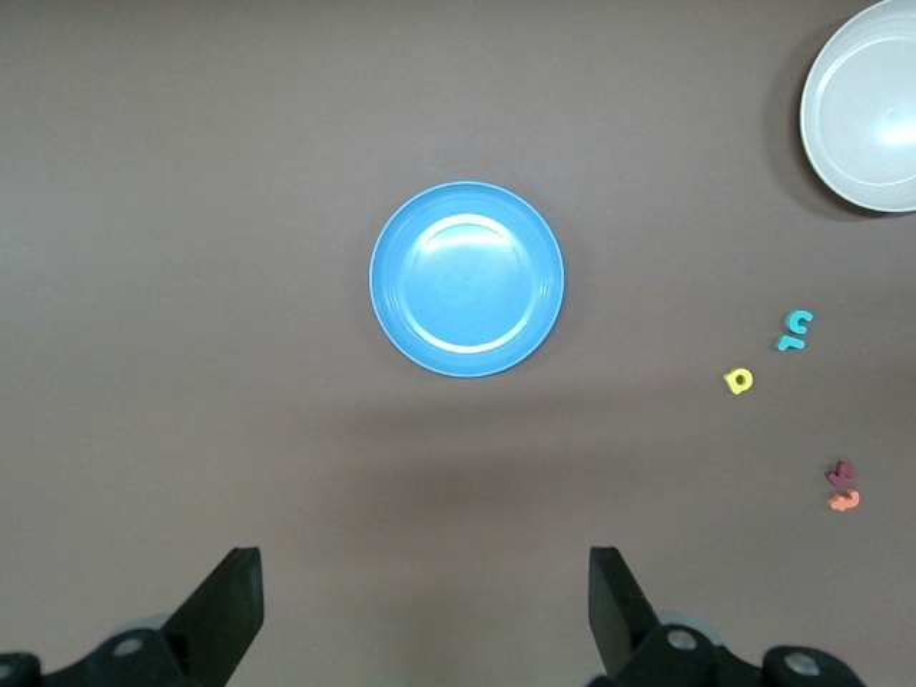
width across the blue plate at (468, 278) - 8in
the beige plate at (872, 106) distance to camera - 22in
